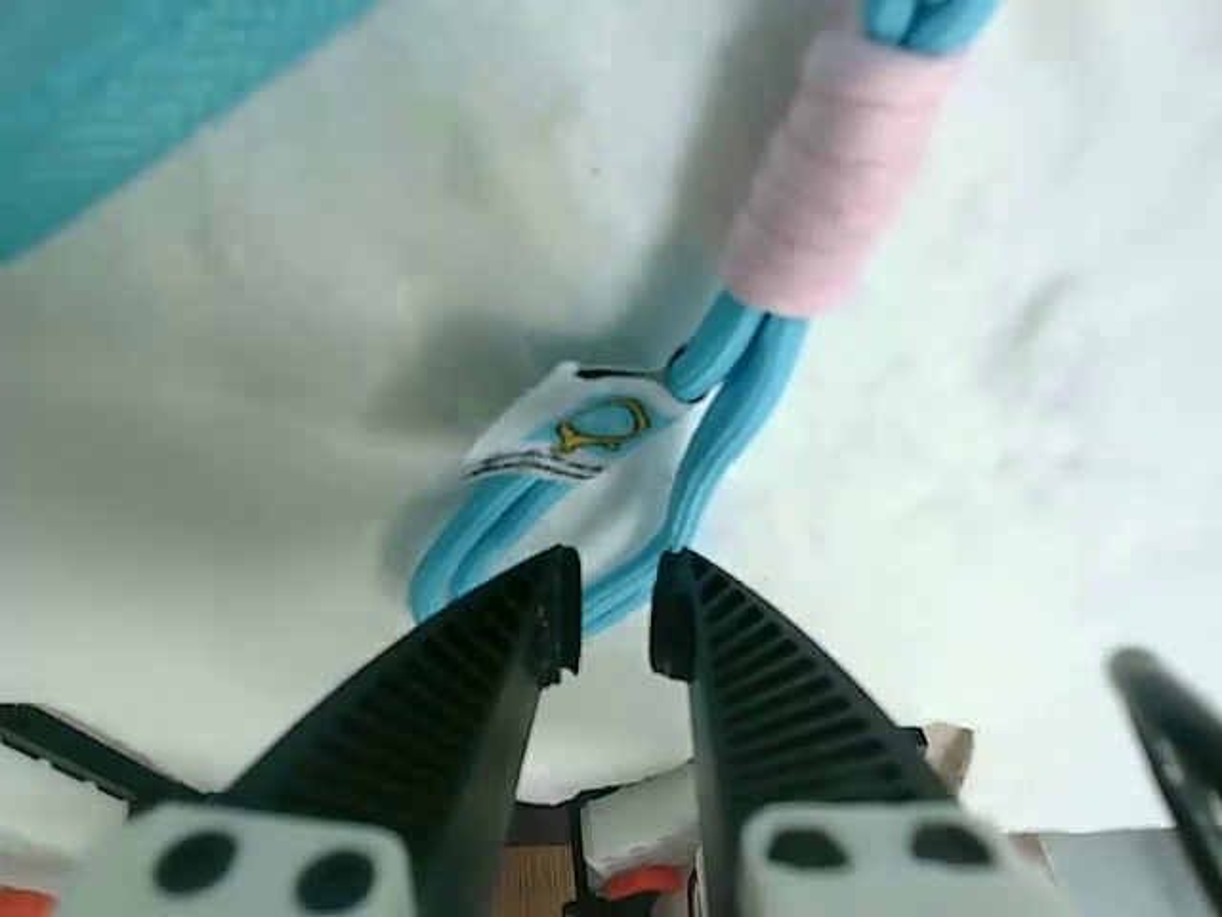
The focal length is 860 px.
Could you tell me how long the pink sleeve is in the real world?
A. 33 mm B. 67 mm C. 47 mm D. 95 mm
-> A
Can I get the width of the pink sleeve? Report lengths in millimeters.
-> 17 mm.
distance from camera to the small white tag?
A. 33 mm B. 127 mm C. 65 mm
-> B
